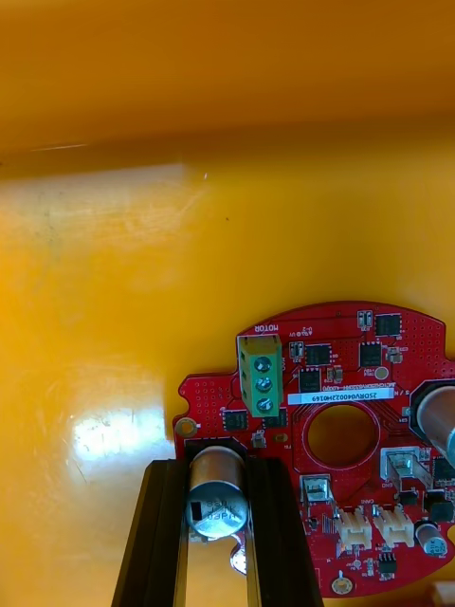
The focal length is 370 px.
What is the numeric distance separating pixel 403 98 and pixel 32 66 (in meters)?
0.084

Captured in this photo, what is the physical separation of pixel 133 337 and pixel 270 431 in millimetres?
47

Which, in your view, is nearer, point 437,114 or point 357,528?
point 437,114

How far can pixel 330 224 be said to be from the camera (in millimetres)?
93

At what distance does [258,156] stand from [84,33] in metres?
0.047

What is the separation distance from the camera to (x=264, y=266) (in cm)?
9.7

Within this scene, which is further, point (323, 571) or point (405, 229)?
point (323, 571)

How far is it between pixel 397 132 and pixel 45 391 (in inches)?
4.57

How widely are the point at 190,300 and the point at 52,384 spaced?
48mm

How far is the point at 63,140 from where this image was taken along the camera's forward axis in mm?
87

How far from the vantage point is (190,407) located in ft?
0.360

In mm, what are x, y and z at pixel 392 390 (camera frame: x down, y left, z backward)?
(27, -50, -106)

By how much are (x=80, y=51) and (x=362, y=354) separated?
10.3 centimetres

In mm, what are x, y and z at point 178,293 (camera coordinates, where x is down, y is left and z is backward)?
(0, 10, -98)

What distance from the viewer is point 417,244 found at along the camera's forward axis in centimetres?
9.5

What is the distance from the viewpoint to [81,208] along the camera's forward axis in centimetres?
9.1

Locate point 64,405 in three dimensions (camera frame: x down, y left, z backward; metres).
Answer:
(0.033, 0.046, -0.110)

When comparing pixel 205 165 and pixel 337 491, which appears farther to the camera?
pixel 337 491

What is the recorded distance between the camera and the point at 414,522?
0.381 feet

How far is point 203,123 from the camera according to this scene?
8.6 cm

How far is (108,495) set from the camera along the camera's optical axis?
0.400ft
